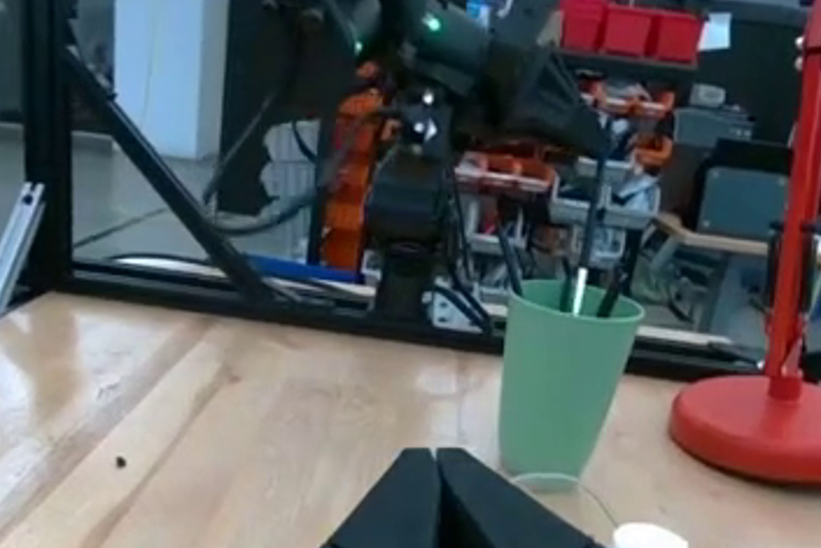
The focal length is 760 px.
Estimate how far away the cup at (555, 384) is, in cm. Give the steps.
Physical span ≈ 7.1 cm
Opposite edges: (504, 368), (611, 403)
Span in the image = √((611 − 504)² + (403 − 368)²) = 113 px
Depth = focal length × physical span ÷ span in the image = 760 × 7.1 ÷ 113 = 47.8 cm
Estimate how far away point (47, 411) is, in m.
0.528
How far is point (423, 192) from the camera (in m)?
0.689
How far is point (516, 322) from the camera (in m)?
0.486
